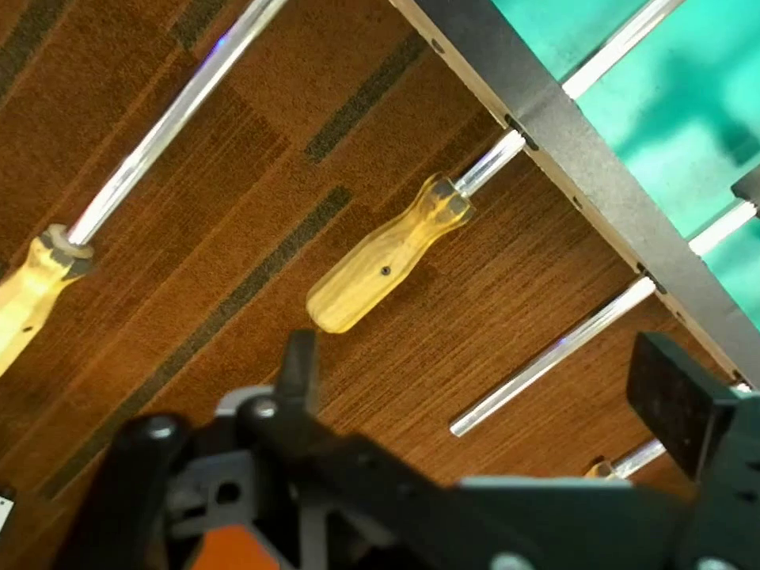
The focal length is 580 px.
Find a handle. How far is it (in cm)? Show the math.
Pixel: (374, 267)
Edge pixels: (315, 321), (456, 192)
Apparent size = √((456 - 315)² + (321 - 192)²) = 191 px
Physical size ≈ 11.4 cm
Distance from the camera = focal length · physical size / apparent size = 580 · 11.4 / 191 = 34.6 cm
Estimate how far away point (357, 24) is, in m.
1.070
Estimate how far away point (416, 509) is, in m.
0.081
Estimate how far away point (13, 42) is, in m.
1.026
